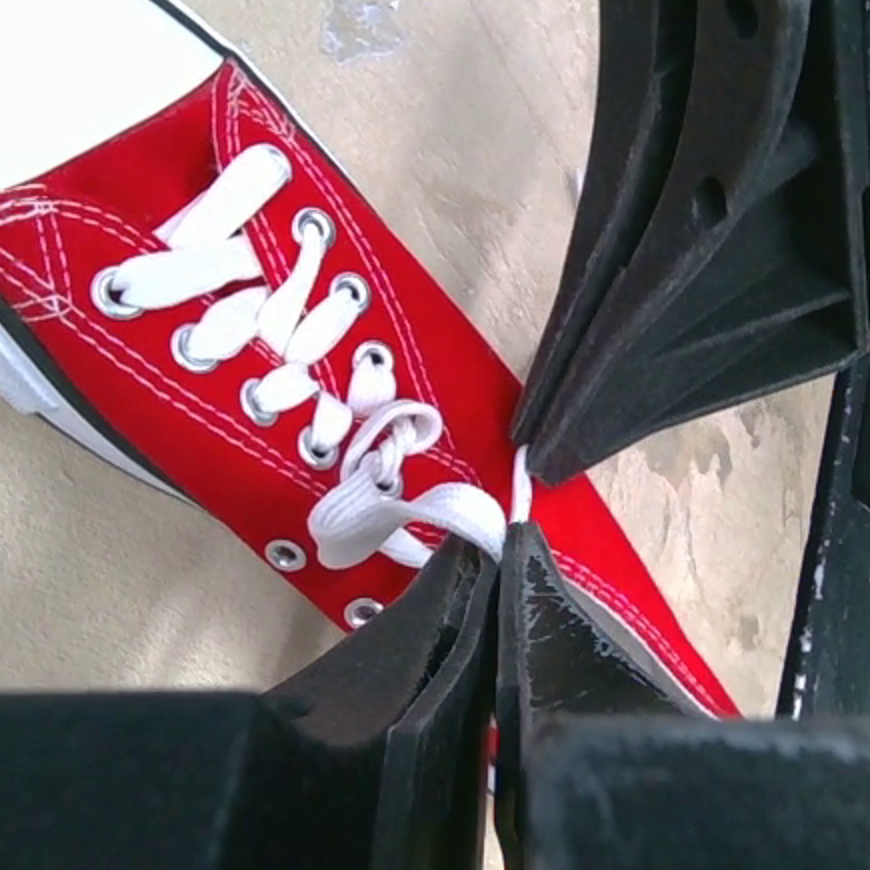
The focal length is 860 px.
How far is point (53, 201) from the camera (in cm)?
15.0
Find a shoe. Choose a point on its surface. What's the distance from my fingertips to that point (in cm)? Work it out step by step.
Where the fingertips would meet: pixel (499, 544), depth ≈ 14.8 cm
Shoe: pixel (153, 261), depth ≈ 15.7 cm
Ahead = object depth - fingertip depth = 15.7 - 14.8 = 0.9 cm
Right of the fingertips ≈ -6.4 cm
Down from the fingertips ≈ -5.0 cm
Straight-line distance = sqrt(ahead^2 + right^2 + down^2) = sqrt(0.9^2 + (-6.4)^2 + (-5.0)^2) = 8.2 cm
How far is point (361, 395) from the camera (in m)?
0.188
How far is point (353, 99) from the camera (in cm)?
25.1
